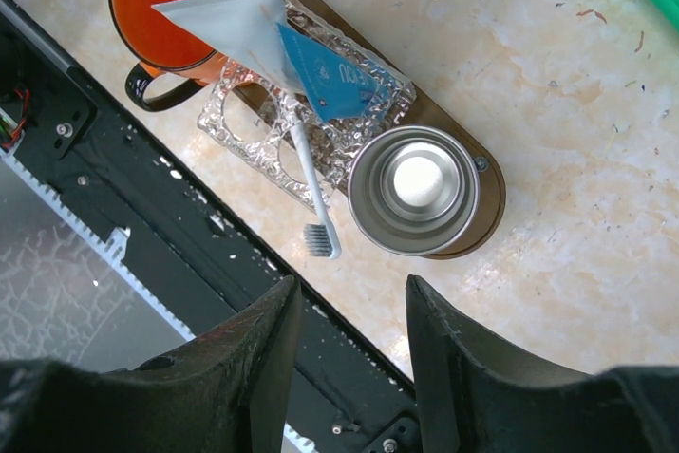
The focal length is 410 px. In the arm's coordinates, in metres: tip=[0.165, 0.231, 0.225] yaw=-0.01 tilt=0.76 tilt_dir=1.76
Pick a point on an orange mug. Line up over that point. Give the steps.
Orange mug: pixel (169, 51)
Going straight down, the gripper lands at: (387, 238)
Gap right in the picture ≈ -0.144 m
Gap up in the picture ≈ 0.118 m
Picture right, in the arm's axes = (cos(yaw), sin(yaw)) = (cos(-0.01), sin(-0.01)) = (1.000, -0.010)
Picture up, in the arm's axes = (-sin(yaw), cos(yaw)) = (0.010, 1.000)
Move = gap right * picture right + gap up * picture up = -0.144 * (1.000, -0.010) + 0.118 * (0.010, 1.000) = (-0.143, 0.119) m
Target = tip + move = (0.165, 0.231) + (-0.143, 0.119) = (0.022, 0.350) m
Distance to move = sqrt((-0.143)^2 + 0.119^2) = 0.186 m
Lined up already (within 0.02 m)? 0.186 >= 0.02, so no
